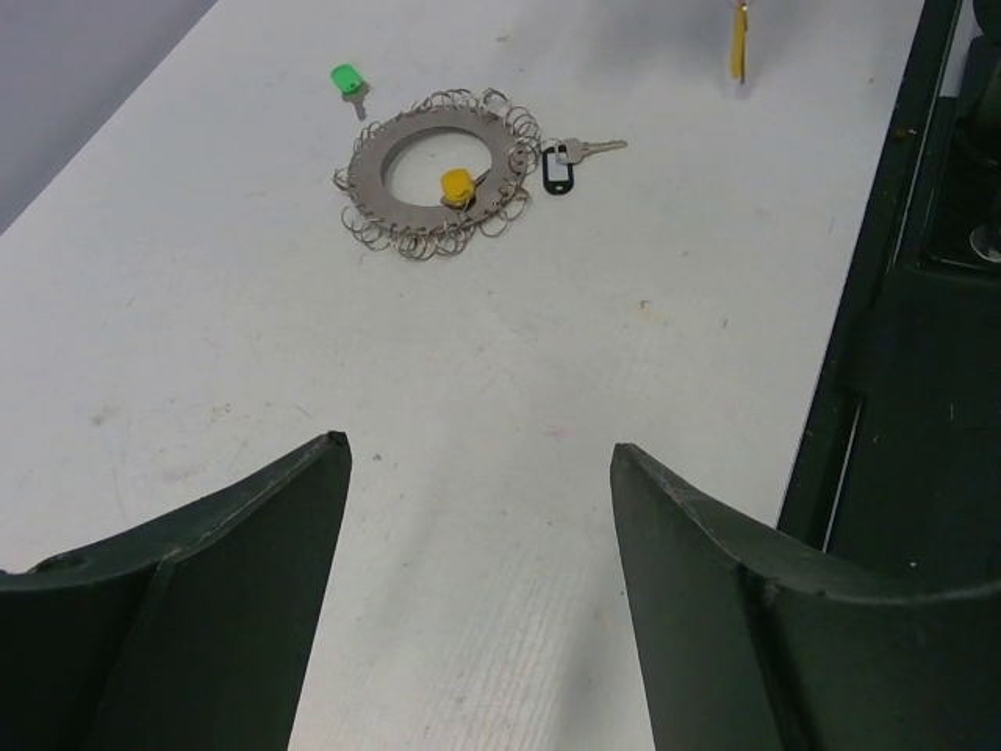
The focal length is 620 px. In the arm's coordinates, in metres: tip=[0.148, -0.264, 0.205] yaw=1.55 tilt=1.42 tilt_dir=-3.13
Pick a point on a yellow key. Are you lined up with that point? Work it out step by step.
Yellow key: pixel (457, 180)
Where the gripper would land if it went straight down: (570, 603)
Error right in the image ≈ -0.067 m
Error up in the image ≈ 0.302 m
Image right, in the arm's axes = (cos(yaw), sin(yaw)) = (cos(1.55), sin(1.55)) = (0.021, 1.000)
Image up, in the arm's axes = (-sin(yaw), cos(yaw)) = (-1.000, 0.021)
Move = error right * image right + error up * image up = -0.067 * (0.021, 1.000) + 0.302 * (-1.000, 0.021) = (-0.303, -0.061) m
New position = tip + move = (0.148, -0.264) + (-0.303, -0.061) = (-0.155, -0.325) m
Length of the move = sqrt((-0.303)^2 + (-0.061)^2) = 0.309 m
Lined up (within 0.02 m)? 0.309 >= 0.02, so no
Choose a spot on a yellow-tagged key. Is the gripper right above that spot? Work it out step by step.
Yellow-tagged key: pixel (739, 55)
Where the gripper would land if it went straight down: (570, 603)
Error right in the image ≈ 0.145 m
Error up in the image ≈ 0.369 m
Image right, in the arm's axes = (cos(yaw), sin(yaw)) = (cos(1.55), sin(1.55)) = (0.021, 1.000)
Image up, in the arm's axes = (-sin(yaw), cos(yaw)) = (-1.000, 0.021)
Move = error right * image right + error up * image up = 0.145 * (0.021, 1.000) + 0.369 * (-1.000, 0.021) = (-0.366, 0.153) m
New position = tip + move = (0.148, -0.264) + (-0.366, 0.153) = (-0.218, -0.111) m
Length of the move = sqrt((-0.366)^2 + 0.153^2) = 0.397 m
Lined up (within 0.02 m)? 0.397 >= 0.02, so no
